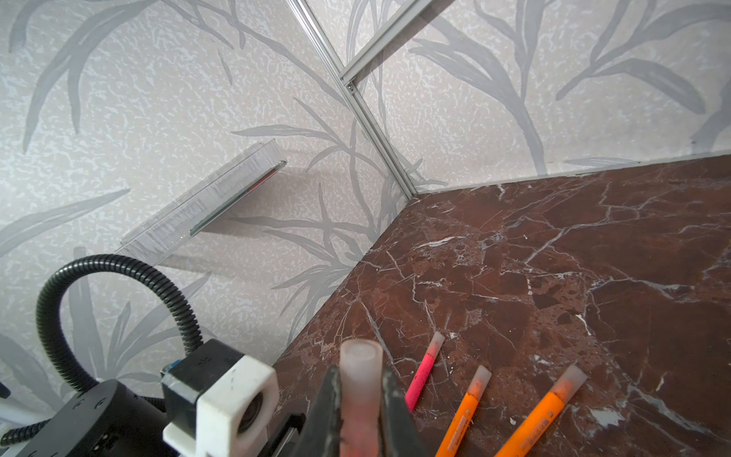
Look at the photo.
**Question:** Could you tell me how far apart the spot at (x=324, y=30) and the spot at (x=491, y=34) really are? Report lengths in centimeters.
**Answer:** 43.9 cm

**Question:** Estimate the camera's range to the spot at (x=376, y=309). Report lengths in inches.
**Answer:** 21.1 in

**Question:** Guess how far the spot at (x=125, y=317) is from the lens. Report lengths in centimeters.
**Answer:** 53.7 cm

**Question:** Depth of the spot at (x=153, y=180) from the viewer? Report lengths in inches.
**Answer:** 21.7 in

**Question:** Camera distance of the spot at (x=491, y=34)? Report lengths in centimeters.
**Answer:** 45.4 cm

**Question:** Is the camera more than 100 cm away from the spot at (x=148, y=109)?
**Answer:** no

